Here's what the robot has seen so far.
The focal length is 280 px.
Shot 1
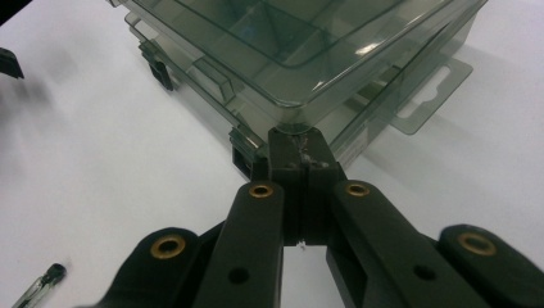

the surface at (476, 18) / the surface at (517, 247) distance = 134mm
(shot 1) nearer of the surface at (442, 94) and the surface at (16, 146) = The surface at (442, 94)
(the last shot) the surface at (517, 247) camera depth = 116mm
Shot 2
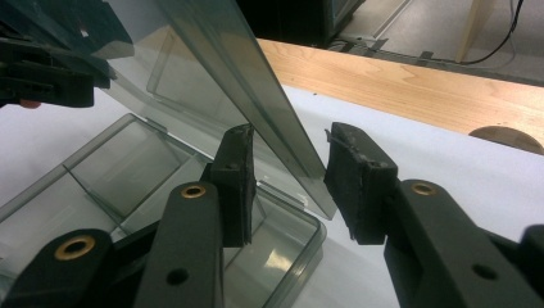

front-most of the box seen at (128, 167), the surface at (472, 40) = The box seen at (128, 167)
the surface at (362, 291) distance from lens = 152mm
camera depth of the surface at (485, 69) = 1181mm
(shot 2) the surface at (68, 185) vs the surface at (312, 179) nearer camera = The surface at (312, 179)
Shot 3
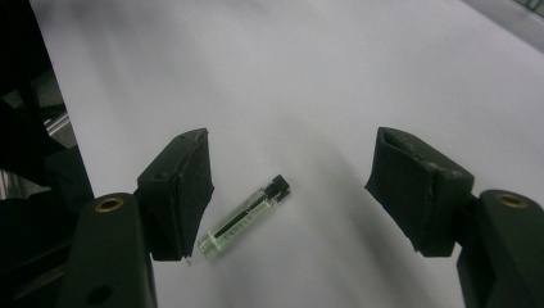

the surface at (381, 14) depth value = 157mm
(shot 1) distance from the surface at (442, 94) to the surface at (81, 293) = 227mm
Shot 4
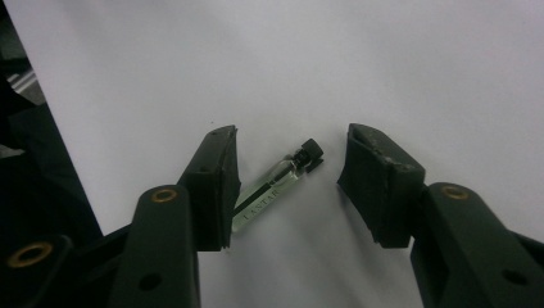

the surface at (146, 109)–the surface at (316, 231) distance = 94mm
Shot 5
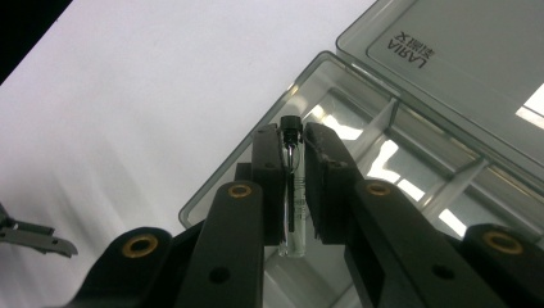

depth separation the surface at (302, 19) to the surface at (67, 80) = 69mm
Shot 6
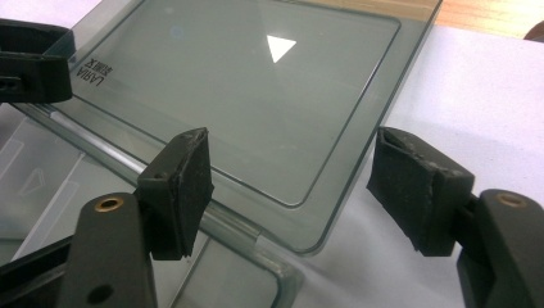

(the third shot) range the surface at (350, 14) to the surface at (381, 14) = 17mm
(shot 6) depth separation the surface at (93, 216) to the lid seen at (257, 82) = 88mm
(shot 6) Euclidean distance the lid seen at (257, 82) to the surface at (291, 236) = 83mm
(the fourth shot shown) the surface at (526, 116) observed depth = 100mm
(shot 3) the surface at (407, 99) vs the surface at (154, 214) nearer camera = The surface at (154, 214)
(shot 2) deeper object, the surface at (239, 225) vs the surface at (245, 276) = The surface at (245, 276)
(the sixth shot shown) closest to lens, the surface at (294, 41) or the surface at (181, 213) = The surface at (181, 213)
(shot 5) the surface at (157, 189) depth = 223mm
